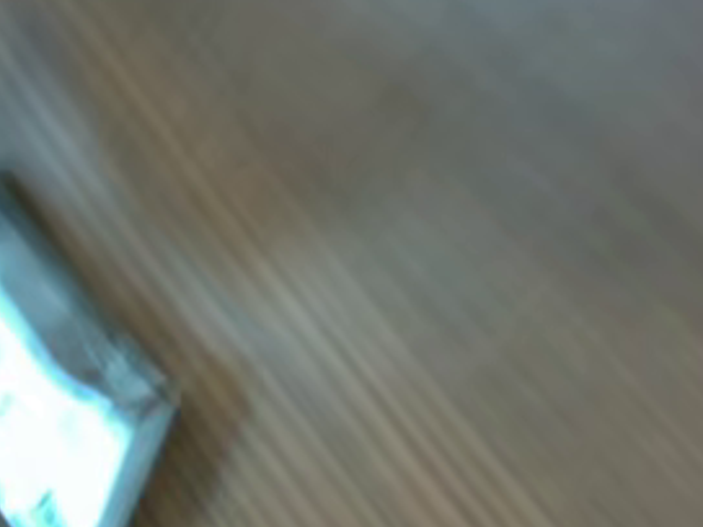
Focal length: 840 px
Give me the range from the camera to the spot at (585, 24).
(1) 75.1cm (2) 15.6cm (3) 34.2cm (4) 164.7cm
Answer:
2
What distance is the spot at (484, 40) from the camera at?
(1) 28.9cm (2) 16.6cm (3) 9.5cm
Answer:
2
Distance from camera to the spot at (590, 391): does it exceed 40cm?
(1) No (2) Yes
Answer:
1
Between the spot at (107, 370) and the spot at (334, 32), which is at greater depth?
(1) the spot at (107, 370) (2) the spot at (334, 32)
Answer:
1
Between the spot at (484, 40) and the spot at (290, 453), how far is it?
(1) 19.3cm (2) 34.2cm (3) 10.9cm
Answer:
3
